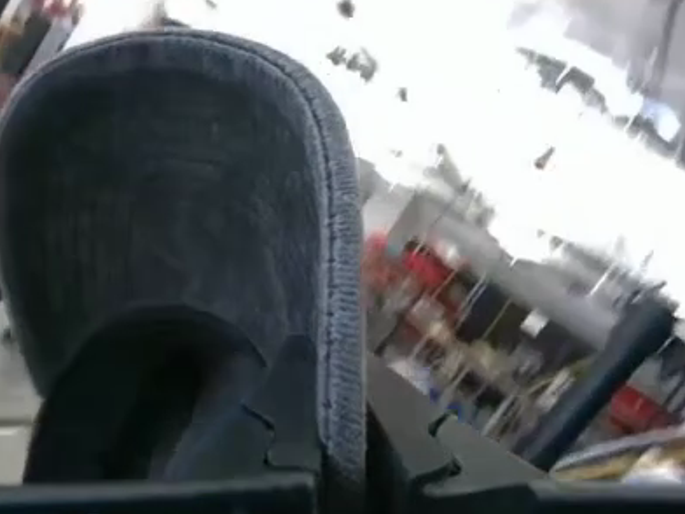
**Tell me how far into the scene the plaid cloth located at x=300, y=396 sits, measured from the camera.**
No plaid cloth in view

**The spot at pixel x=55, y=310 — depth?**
0.152 m

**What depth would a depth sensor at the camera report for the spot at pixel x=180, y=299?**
0.159 m

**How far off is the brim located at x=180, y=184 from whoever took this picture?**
0.145 m

